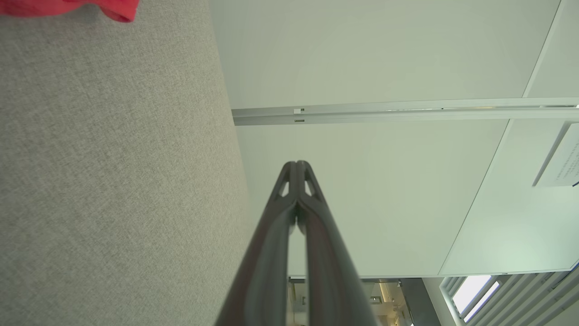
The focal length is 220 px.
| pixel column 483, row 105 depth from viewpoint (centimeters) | 73.5 |
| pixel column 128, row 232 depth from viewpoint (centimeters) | 17.4 |
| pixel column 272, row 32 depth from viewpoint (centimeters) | 64.3 |
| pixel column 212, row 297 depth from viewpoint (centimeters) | 30.8 |
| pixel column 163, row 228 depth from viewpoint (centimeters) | 21.4 |
